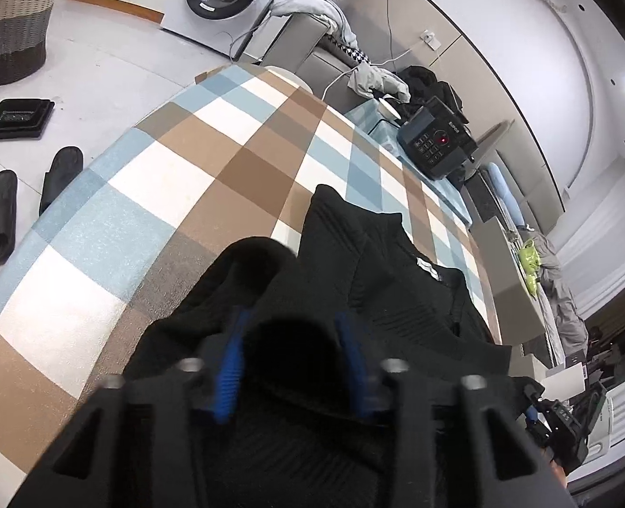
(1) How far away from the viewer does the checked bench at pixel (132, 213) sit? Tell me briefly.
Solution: The camera is 0.168 metres from the checked bench at pixel (132, 213).
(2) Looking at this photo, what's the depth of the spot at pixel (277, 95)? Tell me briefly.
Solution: 0.395 metres, roughly.
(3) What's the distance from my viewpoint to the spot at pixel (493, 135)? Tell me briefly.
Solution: The spot at pixel (493, 135) sits about 2.445 metres away.
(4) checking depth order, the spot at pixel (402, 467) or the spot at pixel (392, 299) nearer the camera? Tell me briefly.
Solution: That's the spot at pixel (402, 467).
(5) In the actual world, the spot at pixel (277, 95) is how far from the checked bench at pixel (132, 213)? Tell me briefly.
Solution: The distance is about 0.333 metres.
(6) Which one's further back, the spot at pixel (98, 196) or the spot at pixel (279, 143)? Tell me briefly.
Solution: Probably the spot at pixel (279, 143).
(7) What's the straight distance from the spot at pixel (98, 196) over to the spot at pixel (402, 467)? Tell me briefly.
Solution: They're about 0.227 metres apart.
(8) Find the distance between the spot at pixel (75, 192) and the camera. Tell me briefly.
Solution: Roughly 0.143 metres from the viewpoint.
